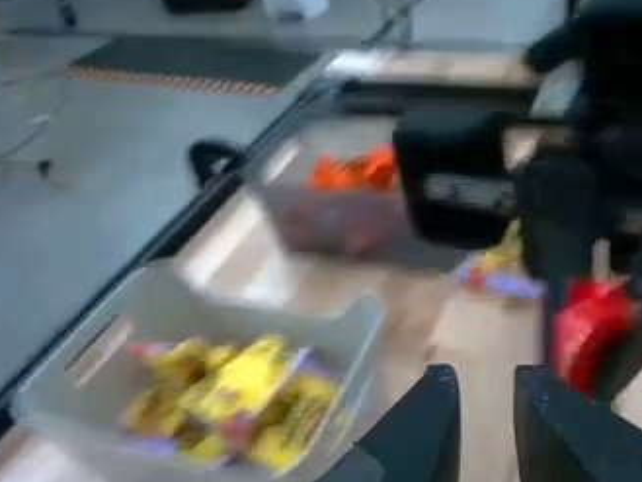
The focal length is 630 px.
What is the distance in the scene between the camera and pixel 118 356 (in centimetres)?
46.0

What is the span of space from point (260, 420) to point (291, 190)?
0.664 ft

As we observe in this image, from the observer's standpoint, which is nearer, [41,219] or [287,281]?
[287,281]

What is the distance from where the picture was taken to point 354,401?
366 millimetres

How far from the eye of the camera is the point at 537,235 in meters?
0.204

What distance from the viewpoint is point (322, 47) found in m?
3.372

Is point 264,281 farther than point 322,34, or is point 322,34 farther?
point 322,34

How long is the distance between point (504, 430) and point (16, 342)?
74.92 inches

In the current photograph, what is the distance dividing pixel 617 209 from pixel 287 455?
25.7 centimetres

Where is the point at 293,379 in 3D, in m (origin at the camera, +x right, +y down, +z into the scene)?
(-0.017, 0.093, 0.425)

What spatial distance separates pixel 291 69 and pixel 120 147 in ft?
2.950

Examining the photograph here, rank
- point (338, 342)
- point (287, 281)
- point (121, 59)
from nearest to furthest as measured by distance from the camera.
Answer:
point (338, 342)
point (287, 281)
point (121, 59)

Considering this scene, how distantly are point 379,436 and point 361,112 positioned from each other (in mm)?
699

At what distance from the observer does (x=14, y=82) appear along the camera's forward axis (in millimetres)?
3813

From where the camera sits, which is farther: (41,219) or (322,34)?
(322,34)

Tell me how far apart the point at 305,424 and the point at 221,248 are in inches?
10.22

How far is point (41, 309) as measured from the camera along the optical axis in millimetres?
2103

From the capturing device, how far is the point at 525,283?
0.469 metres

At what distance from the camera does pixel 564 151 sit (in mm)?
219

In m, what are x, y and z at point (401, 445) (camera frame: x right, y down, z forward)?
(0.009, 0.024, 0.073)

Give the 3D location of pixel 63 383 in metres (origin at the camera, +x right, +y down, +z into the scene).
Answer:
(-0.159, 0.091, 0.424)

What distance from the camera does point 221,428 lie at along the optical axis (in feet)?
1.325

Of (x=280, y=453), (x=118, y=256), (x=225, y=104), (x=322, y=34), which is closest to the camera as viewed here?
(x=280, y=453)
